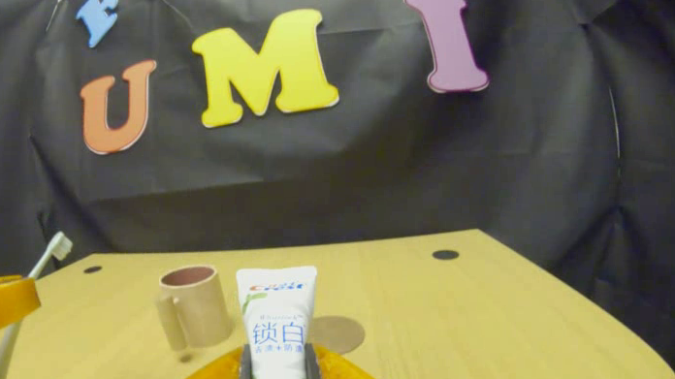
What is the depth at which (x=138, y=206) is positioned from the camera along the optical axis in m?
0.786

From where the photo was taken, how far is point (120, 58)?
2.529 ft

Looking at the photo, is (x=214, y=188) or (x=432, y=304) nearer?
(x=432, y=304)

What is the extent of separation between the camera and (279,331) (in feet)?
0.403

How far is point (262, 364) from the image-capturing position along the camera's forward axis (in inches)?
4.10

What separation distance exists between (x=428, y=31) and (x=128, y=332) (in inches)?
35.29

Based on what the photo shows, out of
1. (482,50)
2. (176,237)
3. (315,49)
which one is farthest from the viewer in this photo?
(176,237)

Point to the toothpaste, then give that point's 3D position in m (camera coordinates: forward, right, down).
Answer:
(275,342), at (0.117, -0.024, 0.074)

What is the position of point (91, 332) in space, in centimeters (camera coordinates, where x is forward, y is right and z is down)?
(32.9, -38.7, 25.9)

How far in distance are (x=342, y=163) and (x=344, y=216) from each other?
14.8 cm

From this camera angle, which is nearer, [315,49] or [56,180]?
[315,49]

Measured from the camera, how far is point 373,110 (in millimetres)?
693

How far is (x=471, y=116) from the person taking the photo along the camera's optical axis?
0.655m

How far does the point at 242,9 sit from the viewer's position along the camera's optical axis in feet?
2.345

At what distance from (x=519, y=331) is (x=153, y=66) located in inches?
43.54

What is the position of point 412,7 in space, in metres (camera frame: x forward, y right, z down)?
(0.607, 0.201, -0.495)

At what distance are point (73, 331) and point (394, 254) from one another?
65.1 centimetres

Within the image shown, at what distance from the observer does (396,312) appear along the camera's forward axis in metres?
0.403
